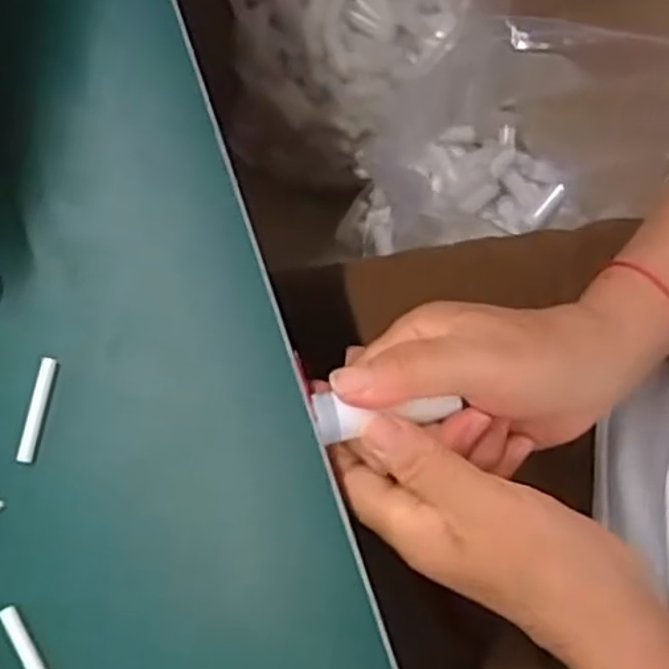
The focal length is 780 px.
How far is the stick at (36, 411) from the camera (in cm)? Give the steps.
Endpoints: (50, 357), (23, 464)
Physical span: about 4.2 cm
Apparent span = sqrt((50 - 23)^2 + (464 - 357)^2) = 110 px
Depth = focal length * physical span / apparent span = 780 * 4.2 / 110 = 29.8 cm
